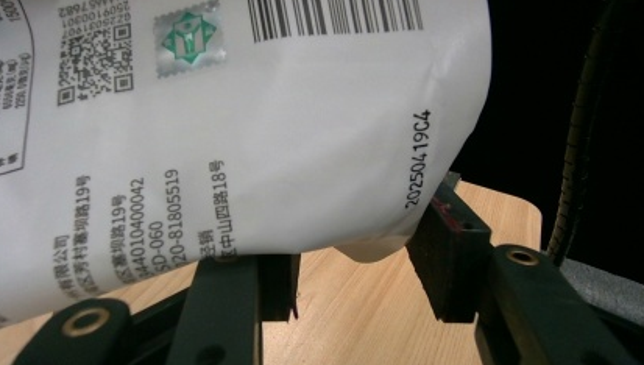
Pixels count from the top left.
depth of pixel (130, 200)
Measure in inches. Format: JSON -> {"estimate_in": 2.5}
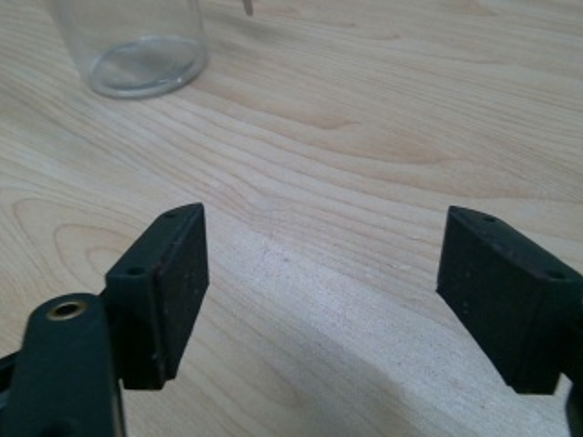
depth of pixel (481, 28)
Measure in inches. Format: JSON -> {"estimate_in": 10.4}
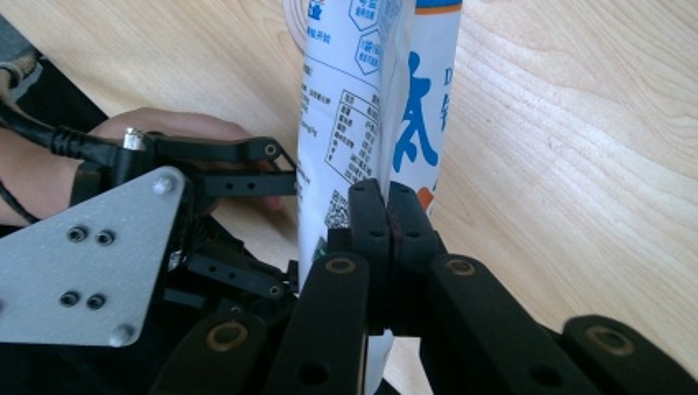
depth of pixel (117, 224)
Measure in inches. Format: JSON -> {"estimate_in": 4.9}
